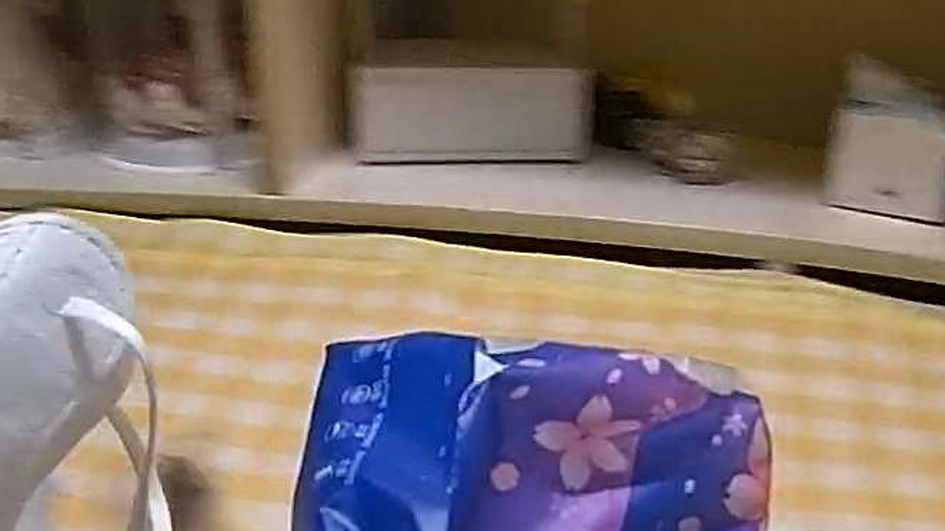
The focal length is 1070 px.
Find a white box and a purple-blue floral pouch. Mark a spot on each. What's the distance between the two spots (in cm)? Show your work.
White box: pixel (428, 99), depth: about 77.6 cm
Purple-blue floral pouch: pixel (548, 518), depth: about 14.3 cm
Difference across the image: about 25.3 cm
Depth difference = 77.6 - 14.3 = 63.3 cm
Total distance = sqrt(difference across the image^2 + depth difference^2) = sqrt(25.3^2 + 63.3^2) = 68.2 cm
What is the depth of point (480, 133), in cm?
78.6
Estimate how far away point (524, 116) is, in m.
0.78
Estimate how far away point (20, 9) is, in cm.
83.1
